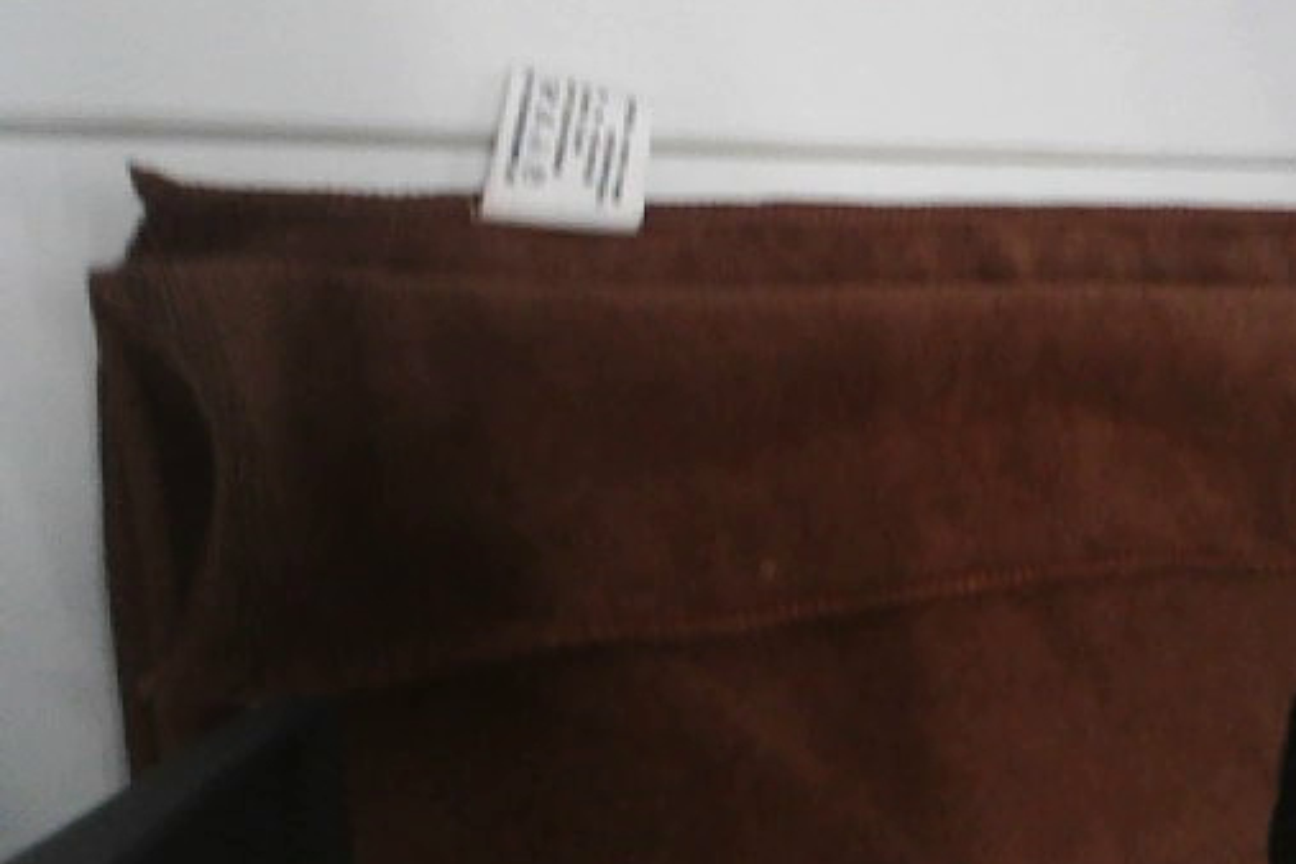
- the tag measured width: 2.6 cm
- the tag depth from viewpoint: 21.9 cm
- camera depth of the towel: 21.8 cm
